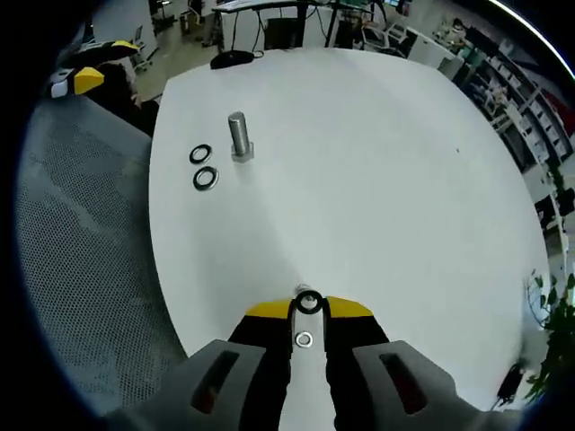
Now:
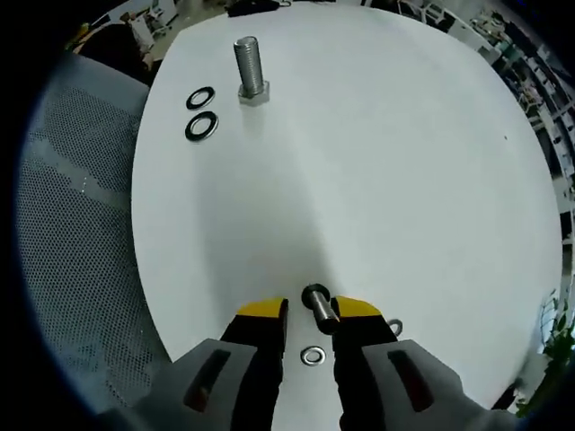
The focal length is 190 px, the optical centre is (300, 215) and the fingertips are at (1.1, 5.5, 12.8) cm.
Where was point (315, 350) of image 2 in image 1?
[305, 334]
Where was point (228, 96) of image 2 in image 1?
[223, 154]
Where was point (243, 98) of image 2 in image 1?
[234, 156]
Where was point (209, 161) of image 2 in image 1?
[214, 207]
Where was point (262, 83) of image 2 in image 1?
[248, 144]
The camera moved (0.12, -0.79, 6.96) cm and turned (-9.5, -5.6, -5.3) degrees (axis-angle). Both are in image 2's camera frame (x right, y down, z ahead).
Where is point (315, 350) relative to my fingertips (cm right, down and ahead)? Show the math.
Same point in image 1: (305, 334)
Lens distortion: too large to triangulate
Depth by eye ~ 12.2 cm
Right of the camera ~ 1.1 cm
Down from the camera ~ 10.7 cm
Offset = (right, down, depth) - fingertips = (1.1, 10.7, 12.2) - (1.1, 5.5, 12.8) = (0.0, 5.2, -0.6) cm
Between the fingers? no
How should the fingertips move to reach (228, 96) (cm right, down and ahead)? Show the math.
Same point in image 1: (223, 154)
Lens distortion: too large to triangulate
Depth by eye ~ 16.4 cm
Right of the camera ~ -7.8 cm
Down from the camera ~ -12.7 cm
Offset = (right, down, depth) - fingertips = (-7.8, -12.7, 16.4) - (1.1, 5.5, 12.8) = (-8.9, -18.2, 3.6) cm
Between the fingers? no
